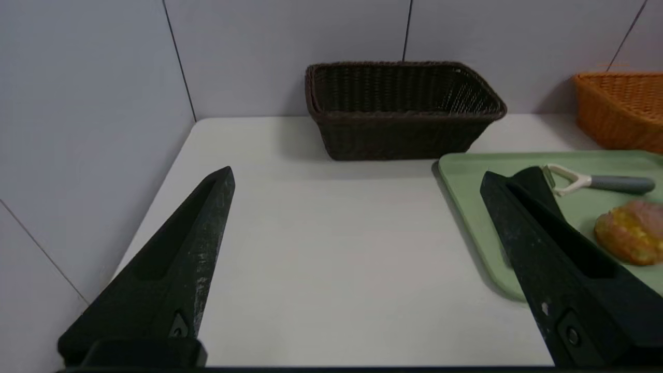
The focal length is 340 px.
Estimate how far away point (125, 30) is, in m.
0.42
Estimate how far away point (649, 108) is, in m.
0.65
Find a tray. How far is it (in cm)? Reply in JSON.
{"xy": [586, 203], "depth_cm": 46.5}
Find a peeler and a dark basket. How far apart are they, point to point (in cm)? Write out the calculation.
Peeler: at (627, 184), depth ~ 47.6 cm
Dark basket: at (399, 122), depth ~ 46.1 cm
Offset across the image ~ 34.4 cm
Depth offset = 47.6 - 46.1 = 1.5 cm
Distance = sqrt(offset across the image**2 + depth offset**2) = sqrt(34.4**2 + 1.5**2) = 34.4 cm
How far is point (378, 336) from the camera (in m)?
0.32
